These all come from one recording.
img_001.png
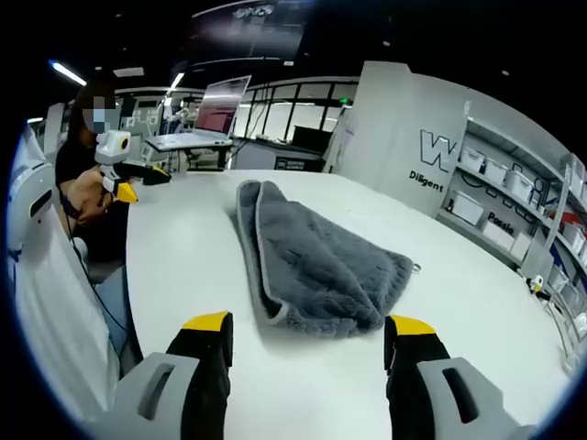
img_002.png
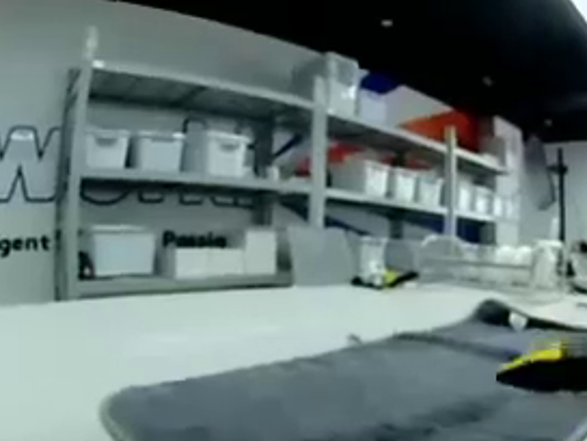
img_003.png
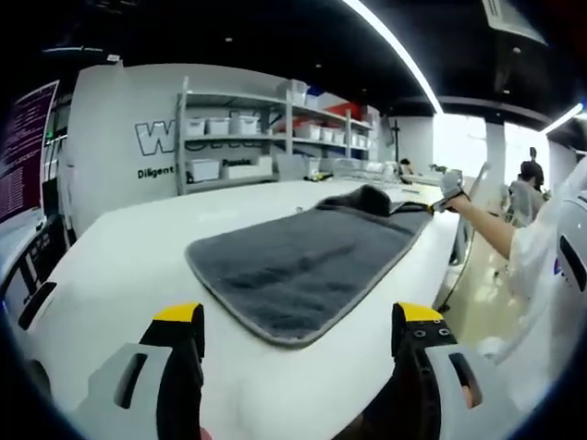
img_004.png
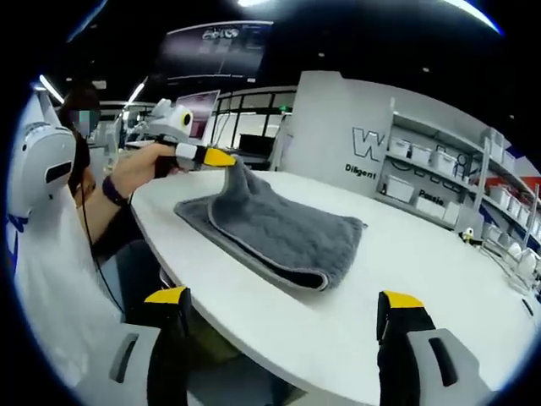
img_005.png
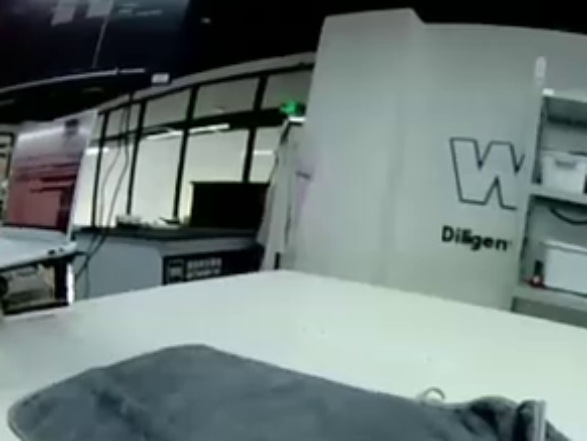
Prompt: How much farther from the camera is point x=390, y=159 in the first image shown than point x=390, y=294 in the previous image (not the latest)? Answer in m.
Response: 2.41 m

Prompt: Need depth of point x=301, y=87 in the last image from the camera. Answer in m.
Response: approximately 4.22 m

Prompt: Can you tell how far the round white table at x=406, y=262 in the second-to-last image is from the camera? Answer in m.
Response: approximately 0.32 m

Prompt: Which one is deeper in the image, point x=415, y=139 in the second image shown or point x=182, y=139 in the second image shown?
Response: point x=415, y=139 in the second image shown

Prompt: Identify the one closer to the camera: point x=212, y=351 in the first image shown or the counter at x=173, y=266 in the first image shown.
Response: point x=212, y=351 in the first image shown

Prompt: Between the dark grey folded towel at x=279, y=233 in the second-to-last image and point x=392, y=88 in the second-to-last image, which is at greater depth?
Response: point x=392, y=88 in the second-to-last image

